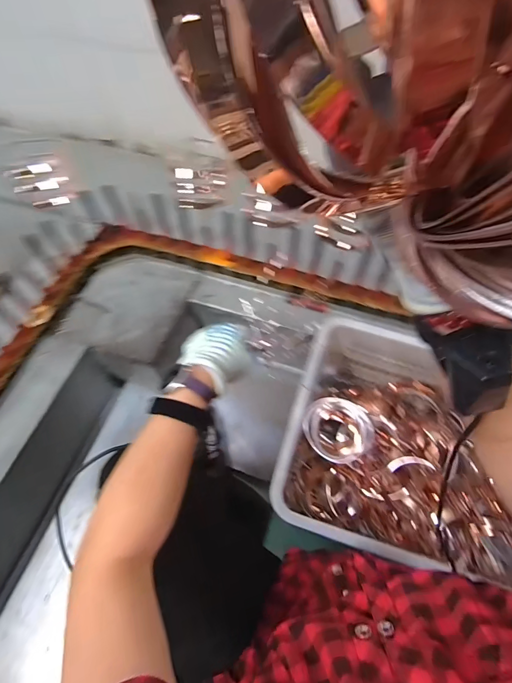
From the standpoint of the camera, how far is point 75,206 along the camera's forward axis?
79.2 cm

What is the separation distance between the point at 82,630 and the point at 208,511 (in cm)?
52.2

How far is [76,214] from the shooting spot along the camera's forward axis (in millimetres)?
803

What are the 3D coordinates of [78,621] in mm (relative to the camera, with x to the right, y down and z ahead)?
(-138, 218, 276)

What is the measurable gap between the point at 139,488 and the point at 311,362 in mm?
381

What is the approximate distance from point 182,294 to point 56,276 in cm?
28.8

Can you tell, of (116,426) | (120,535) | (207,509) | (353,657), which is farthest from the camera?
(116,426)

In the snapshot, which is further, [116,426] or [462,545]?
[116,426]

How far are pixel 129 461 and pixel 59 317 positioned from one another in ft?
1.911

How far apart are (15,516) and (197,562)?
37.2 cm

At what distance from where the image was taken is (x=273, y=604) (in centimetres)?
47.0

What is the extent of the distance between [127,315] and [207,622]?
2.086 ft

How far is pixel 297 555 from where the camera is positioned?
533mm

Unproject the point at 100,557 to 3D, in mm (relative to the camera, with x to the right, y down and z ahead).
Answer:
(-135, 187, 309)

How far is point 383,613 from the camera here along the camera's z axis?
0.292 meters

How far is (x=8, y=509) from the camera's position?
0.692m

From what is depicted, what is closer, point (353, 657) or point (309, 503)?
point (353, 657)

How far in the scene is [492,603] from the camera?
0.267m

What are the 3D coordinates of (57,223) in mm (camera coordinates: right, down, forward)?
(-436, -259, 783)

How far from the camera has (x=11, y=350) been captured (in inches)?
29.26

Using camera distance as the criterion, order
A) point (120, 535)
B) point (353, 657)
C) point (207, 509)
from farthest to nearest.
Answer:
1. point (207, 509)
2. point (120, 535)
3. point (353, 657)

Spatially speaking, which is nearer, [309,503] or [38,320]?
[309,503]

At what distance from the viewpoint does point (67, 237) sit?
31.84 inches
